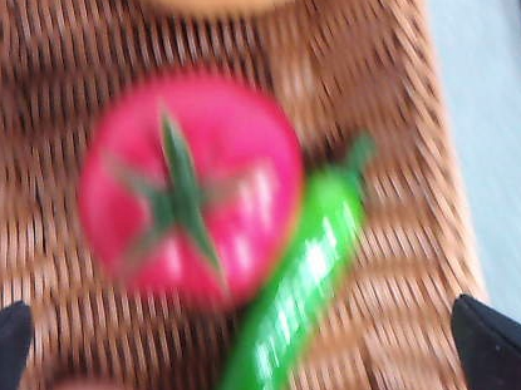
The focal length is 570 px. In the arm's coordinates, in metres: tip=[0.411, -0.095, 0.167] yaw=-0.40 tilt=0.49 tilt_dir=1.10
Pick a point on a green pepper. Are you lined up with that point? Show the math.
Green pepper: at (280, 321)
Spot straight below the gripper: (240, 293)
Gap right in the picture ≈ 0.017 m
Gap up in the picture ≈ -0.014 m
Picture right, in the arm's axes = (cos(yaw), sin(yaw)) = (cos(-0.40), sin(-0.40)) = (0.921, -0.389)
Picture up, in the arm's axes = (-sin(yaw), cos(yaw)) = (0.389, 0.921)
Move = gap right × picture right + gap up × picture up = 0.017 × (0.921, -0.389) + (-0.014) × (0.389, 0.921) = (0.010, -0.020) m
Target = tip + move = (0.411, -0.095) + (0.010, -0.020) = (0.421, -0.115) m
Length of the move = √(0.010² + (-0.020)²) = 0.022 m
Lined up (within 0.02 m)? 0.022 ≥ 0.02, so no
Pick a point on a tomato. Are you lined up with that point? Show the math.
Tomato: at (191, 186)
Spot straight below the gripper: (240, 293)
Gap right in the picture ≈ -0.016 m
Gap up in the picture ≈ 0.035 m
Picture right, in the arm's axes = (cos(yaw), sin(yaw)) = (cos(-0.40), sin(-0.40)) = (0.921, -0.389)
Picture up, in the arm's axes = (-sin(yaw), cos(yaw)) = (0.389, 0.921)
Move = gap right × picture right + gap up × picture up = -0.016 × (0.921, -0.389) + 0.035 × (0.389, 0.921) = (-0.001, 0.038) m
Target = tip + move = (0.411, -0.095) + (-0.001, 0.038) = (0.410, -0.057) m
Length of the move = √((-0.001)² + 0.038²) = 0.038 m
Lined up (within 0.02 m)? 0.038 ≥ 0.02, so no
